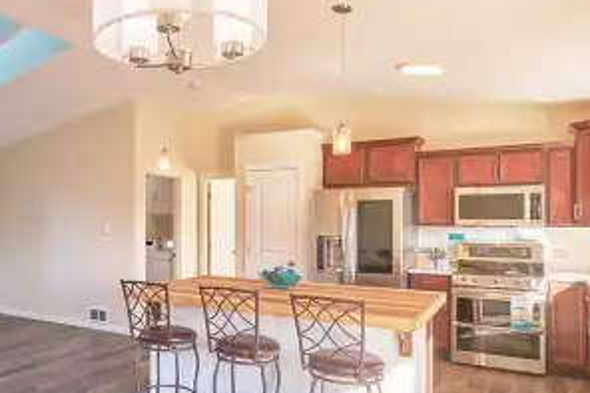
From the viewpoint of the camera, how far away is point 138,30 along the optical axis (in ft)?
6.40

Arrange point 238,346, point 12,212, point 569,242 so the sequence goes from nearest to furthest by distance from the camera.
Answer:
point 238,346
point 569,242
point 12,212

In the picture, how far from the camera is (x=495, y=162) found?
6.01 m

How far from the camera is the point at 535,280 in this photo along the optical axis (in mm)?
5619

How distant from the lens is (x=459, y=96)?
617cm

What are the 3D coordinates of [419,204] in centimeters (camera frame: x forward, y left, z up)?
(624, -116, -9)

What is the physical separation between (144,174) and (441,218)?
319cm

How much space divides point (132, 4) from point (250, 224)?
5.18m

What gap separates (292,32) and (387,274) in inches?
108

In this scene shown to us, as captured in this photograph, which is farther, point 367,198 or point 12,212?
point 12,212

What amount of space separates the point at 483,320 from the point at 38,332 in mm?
4621

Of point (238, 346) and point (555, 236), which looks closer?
point (238, 346)

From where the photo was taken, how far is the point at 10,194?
24.0ft

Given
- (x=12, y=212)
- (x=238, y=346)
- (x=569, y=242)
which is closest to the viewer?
(x=238, y=346)

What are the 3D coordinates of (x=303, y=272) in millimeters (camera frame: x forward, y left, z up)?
(6465, -52, -825)

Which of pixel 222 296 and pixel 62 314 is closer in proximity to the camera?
pixel 222 296

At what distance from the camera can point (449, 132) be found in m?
6.63

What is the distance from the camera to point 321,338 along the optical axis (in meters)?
3.60

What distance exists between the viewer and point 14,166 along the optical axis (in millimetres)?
7302

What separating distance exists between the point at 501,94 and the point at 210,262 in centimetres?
399

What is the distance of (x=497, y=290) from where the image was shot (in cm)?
564

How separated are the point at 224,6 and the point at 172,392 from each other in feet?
10.2

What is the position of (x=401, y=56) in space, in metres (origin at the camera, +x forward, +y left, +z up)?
(4.72, -0.74, 1.03)
